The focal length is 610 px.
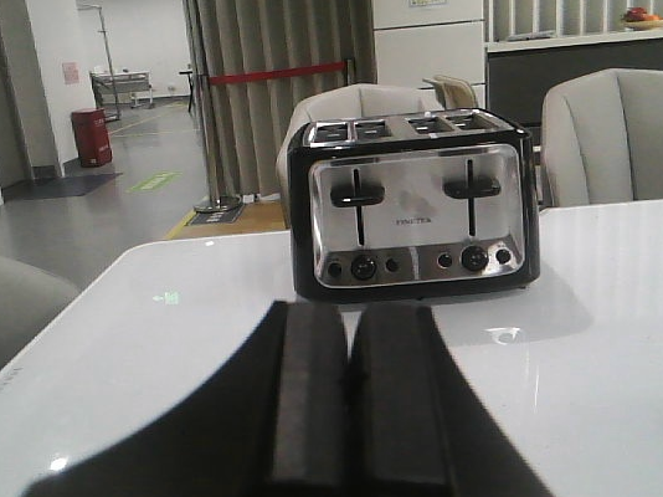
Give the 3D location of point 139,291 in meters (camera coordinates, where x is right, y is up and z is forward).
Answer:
(-0.238, -0.052, 0.775)

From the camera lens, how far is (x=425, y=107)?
153.3 centimetres

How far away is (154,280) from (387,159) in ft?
1.23

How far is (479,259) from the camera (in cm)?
63.0

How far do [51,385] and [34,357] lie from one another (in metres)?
0.07

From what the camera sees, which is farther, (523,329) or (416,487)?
(523,329)

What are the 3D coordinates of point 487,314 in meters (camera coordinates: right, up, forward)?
(0.157, -0.067, 0.614)

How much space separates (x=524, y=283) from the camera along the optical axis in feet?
2.11

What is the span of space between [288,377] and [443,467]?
0.03 m

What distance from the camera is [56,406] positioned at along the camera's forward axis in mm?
539

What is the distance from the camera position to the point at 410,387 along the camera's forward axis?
9.0cm

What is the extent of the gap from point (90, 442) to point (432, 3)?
3.06 metres

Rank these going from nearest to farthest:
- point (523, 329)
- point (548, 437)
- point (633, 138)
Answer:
point (548, 437) < point (523, 329) < point (633, 138)

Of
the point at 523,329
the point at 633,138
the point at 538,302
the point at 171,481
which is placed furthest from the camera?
the point at 633,138

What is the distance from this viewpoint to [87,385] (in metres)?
0.57

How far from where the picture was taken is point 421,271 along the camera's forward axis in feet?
2.08

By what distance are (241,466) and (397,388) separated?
0.089ft

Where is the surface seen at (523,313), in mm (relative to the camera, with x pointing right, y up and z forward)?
(192, -65, 609)

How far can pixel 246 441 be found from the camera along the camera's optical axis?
0.08 m

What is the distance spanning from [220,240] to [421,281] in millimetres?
411

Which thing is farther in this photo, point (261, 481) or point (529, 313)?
point (529, 313)

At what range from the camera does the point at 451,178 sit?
61.0 cm
